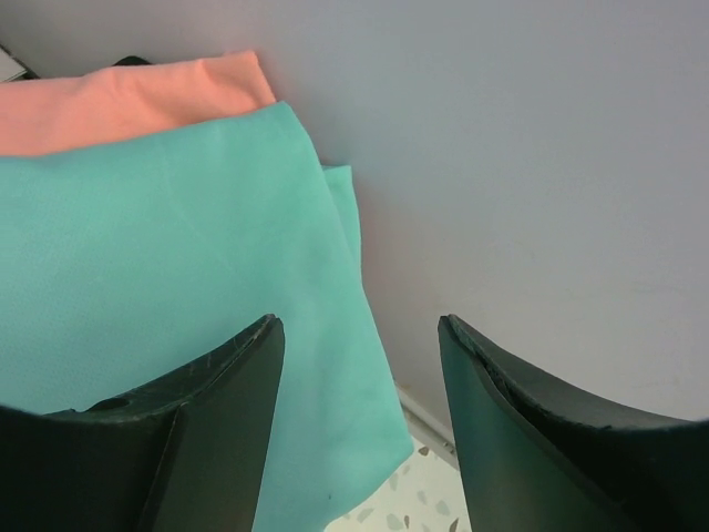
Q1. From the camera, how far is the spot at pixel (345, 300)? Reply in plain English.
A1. Looking through the camera, the spot at pixel (345, 300) is about 22.2 centimetres away.

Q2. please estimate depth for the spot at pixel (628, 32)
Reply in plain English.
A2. The camera is separated from the spot at pixel (628, 32) by 15.8 centimetres.

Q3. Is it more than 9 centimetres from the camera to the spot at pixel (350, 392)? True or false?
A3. True

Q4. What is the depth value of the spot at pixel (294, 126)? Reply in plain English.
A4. The distance between the camera and the spot at pixel (294, 126) comes out to 22.0 centimetres.

